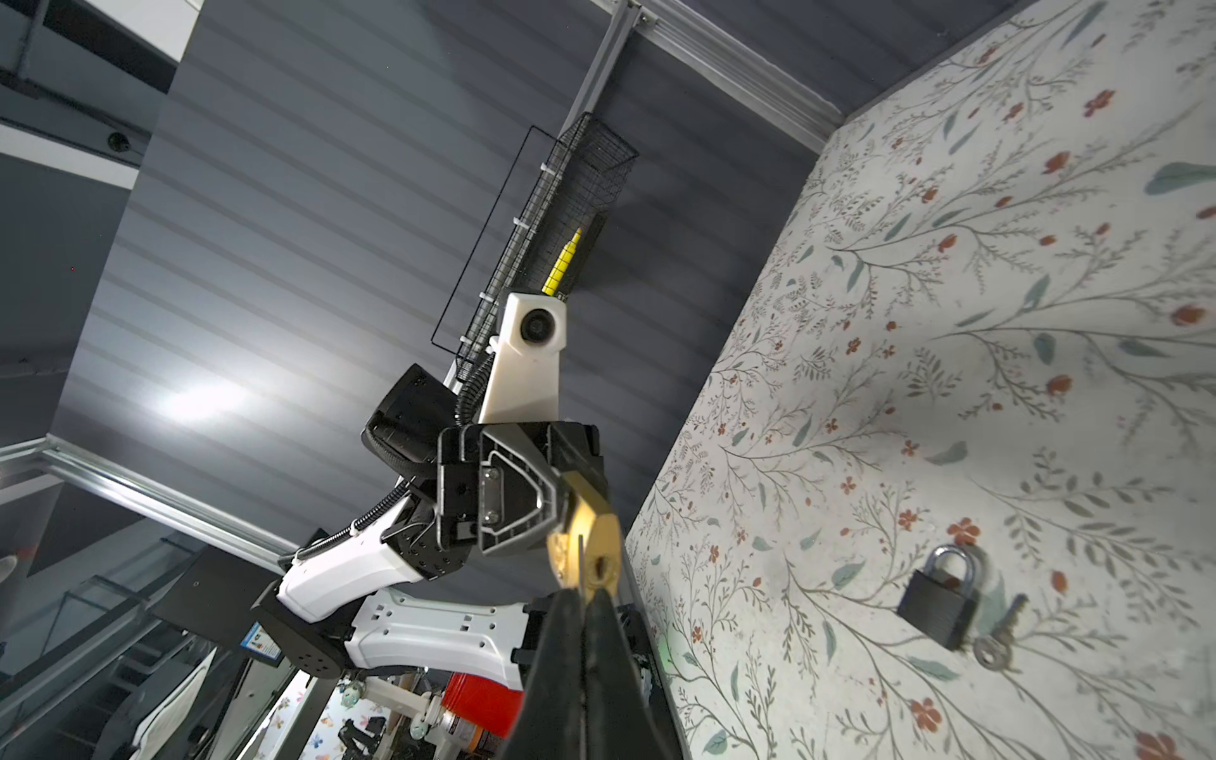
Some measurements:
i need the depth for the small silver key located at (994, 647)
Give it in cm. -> 21.6 cm or so.
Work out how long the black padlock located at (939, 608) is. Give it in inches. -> Best guess, 2.0 in.
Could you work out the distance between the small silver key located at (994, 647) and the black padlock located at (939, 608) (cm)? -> Approximately 2.5 cm.
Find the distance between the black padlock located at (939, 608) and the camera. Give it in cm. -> It's roughly 23.7 cm from the lens.
